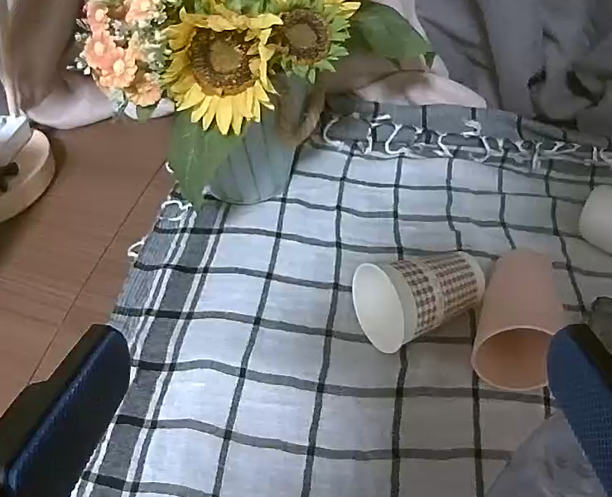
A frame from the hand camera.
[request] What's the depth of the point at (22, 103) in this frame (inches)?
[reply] 25
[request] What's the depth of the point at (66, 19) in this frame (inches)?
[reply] 24
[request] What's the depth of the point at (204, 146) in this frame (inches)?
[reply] 15
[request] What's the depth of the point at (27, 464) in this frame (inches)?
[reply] 3
